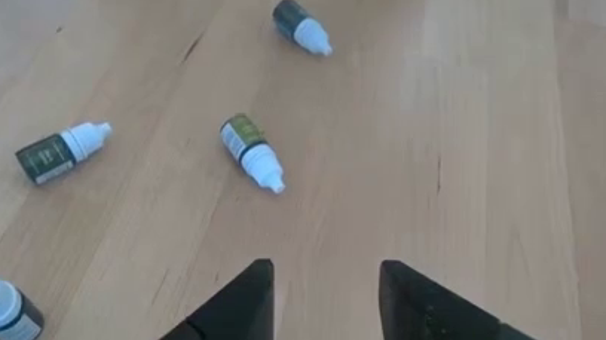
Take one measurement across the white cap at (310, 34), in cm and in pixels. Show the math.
Real size ≈ 2.7 cm
Edge pixels: (299, 24), (330, 54)
Apparent size = √((330 − 299)² + (54 − 24)²) = 43 px
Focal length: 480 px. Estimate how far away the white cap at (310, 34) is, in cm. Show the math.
Depth = focal length × real size ÷ apparent size = 480 × 2.7 ÷ 43 = 30.1 cm
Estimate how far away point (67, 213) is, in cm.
23.9
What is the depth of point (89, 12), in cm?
31.8
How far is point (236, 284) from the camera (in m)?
0.092
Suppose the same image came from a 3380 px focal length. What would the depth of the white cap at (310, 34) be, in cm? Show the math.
Depth = focal length × real size ÷ apparent size = 3380 × 2.7 ÷ 43 = 212.2 cm
